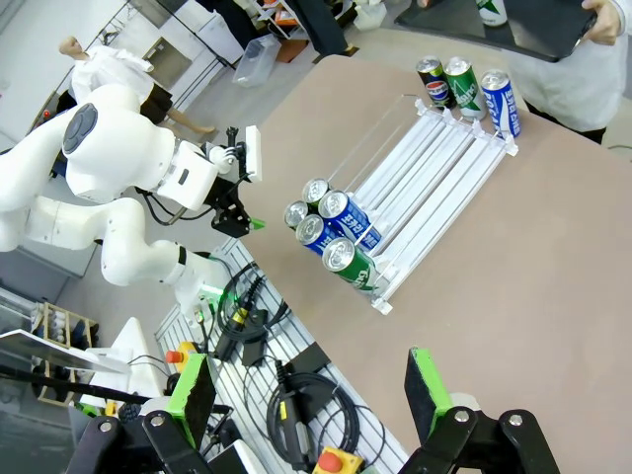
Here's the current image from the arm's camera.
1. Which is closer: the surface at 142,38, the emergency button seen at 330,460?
the emergency button seen at 330,460
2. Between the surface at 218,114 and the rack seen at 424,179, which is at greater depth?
the surface at 218,114
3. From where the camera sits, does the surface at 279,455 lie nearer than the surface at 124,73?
yes
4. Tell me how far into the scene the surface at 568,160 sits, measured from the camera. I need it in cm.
49.5 cm
